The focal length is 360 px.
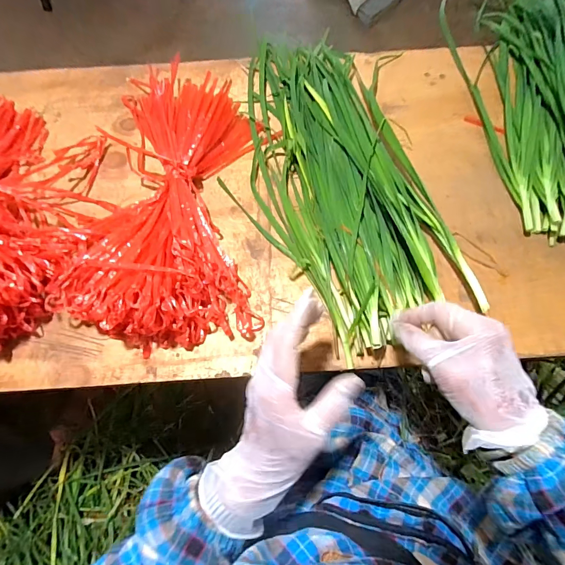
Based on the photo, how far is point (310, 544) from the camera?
10.92 inches

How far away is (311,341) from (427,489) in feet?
0.656

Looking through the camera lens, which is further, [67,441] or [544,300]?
[67,441]

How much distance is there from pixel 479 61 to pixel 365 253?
37.9 cm

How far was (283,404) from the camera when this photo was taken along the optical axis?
258 millimetres

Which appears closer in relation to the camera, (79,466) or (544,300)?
(544,300)

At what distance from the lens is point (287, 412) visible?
26.0 cm

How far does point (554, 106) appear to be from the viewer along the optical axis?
1.434ft

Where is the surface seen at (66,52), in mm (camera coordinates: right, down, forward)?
(-831, -882, 1390)

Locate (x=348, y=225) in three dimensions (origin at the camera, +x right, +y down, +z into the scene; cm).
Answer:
(6.9, -6.0, 38.1)

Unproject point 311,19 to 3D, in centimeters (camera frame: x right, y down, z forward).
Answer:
(11.1, -100.0, 137.4)

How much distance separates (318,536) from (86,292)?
0.978 ft

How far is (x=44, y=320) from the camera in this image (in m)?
0.388

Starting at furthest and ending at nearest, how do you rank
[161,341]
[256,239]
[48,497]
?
1. [48,497]
2. [256,239]
3. [161,341]

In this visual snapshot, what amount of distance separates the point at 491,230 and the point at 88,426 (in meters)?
0.905

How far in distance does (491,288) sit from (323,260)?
0.192 metres

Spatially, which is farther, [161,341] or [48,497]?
[48,497]

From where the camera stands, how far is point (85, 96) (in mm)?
514

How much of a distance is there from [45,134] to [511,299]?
2.024ft

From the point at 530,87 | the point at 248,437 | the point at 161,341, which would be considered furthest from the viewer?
the point at 530,87

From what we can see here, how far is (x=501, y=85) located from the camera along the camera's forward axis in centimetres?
49.1

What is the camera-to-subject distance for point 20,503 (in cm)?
74.5

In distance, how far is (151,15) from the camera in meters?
1.426
